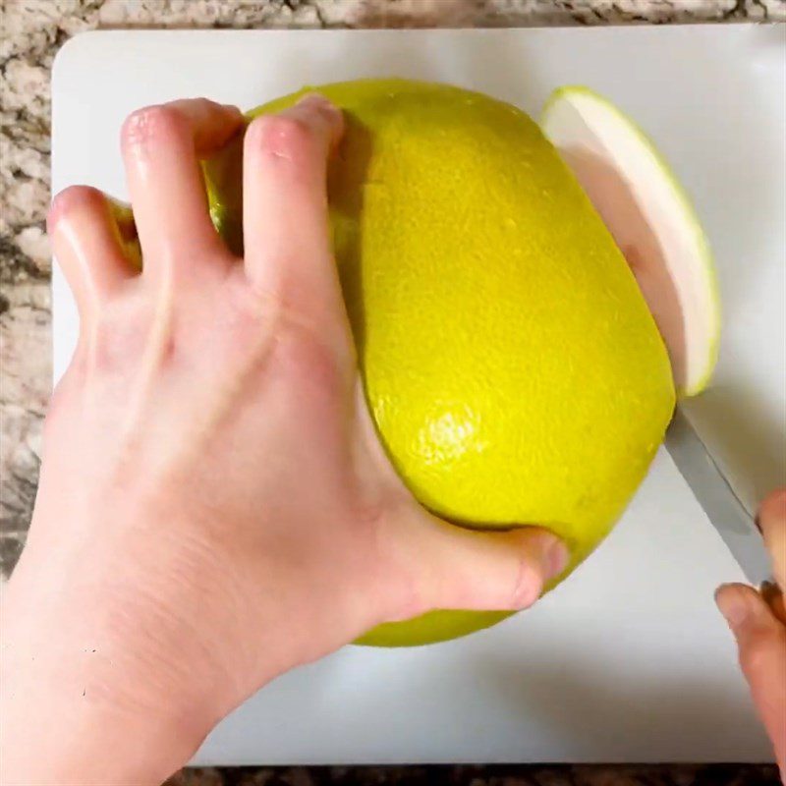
How long does the sliced pomelo top at (645, 225) measure from end to end? Roughly is fine. -> roughly 0.10m
From the camera, how far is the knife at (718, 499)? Roughly is fine. -> roughly 0.48m
What is the depth value of the sliced pomelo top at (645, 225)? Roughly is fine. -> roughly 0.45m
